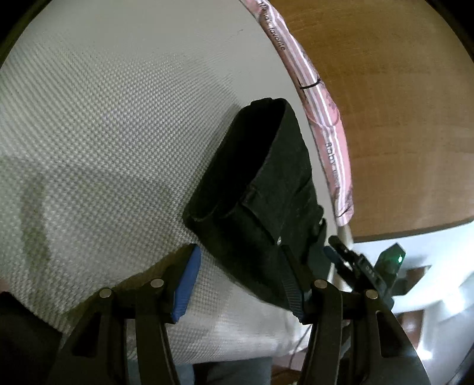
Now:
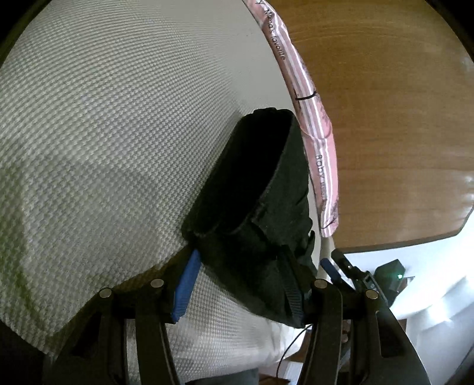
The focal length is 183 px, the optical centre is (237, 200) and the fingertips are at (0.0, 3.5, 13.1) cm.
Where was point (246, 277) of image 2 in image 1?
[248, 264]
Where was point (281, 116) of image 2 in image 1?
[276, 104]
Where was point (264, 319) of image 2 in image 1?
[273, 306]
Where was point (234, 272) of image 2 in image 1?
[235, 258]
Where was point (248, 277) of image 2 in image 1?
[250, 263]
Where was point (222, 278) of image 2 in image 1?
[225, 263]
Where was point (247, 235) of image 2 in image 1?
[241, 219]
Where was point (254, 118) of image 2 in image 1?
[250, 110]
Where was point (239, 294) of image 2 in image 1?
[244, 280]
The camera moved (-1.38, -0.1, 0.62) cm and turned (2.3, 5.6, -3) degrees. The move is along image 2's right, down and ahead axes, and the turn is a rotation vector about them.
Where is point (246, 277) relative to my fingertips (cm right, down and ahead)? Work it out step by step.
Same point in image 1: (248, 264)
Lens distortion: small
Corrected for the turn = (248, 264) rotated by (-2.3, -5.6, 3) degrees = (227, 272)
Disparity in x = 227 - 246 = -19 px
Pixels from centre = 227 - 237 = -10 px
Depth = (focal length × move right - pixels from centre × move ahead) / disparity = (183 × (-1.38) - (-10) × 0.62) / (-19) = (-252.54 - (-6.2)) / (-19) = -246.34 / (-19) = 13.0 cm
Right of the camera ≈ 0.6 cm
Down from the camera ≈ 5.9 cm
From the fingertips = (right, down, depth) - fingertips = (0.6, 5.9, 13.0) - (0.0, 3.5, 13.1) = (0.6, 2.4, -0.1) cm
Between the fingers? no
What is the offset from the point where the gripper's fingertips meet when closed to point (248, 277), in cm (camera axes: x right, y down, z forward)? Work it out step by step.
Same point in image 1: (250, 263)
Lens distortion: small
Corrected for the turn = (250, 263) rotated by (-2.3, -5.6, 3) degrees = (229, 271)
Disparity in x = 229 - 248 = -19 px
Pixels from centre = 229 - 237 = -8 px
Depth = (focal length × move right - pixels from centre × move ahead) / disparity = (183 × (-1.38) - (-8) × 0.62) / (-19) = (-252.54 - (-4.96)) / (-19) = -247.58 / (-19) = 13.0 cm
Right of the camera ≈ 0.8 cm
Down from the camera ≈ 5.9 cm
From the fingertips = (right, down, depth) - fingertips = (0.8, 5.9, 13.0) - (0.0, 3.5, 13.1) = (0.8, 2.4, -0.1) cm
Between the fingers? no
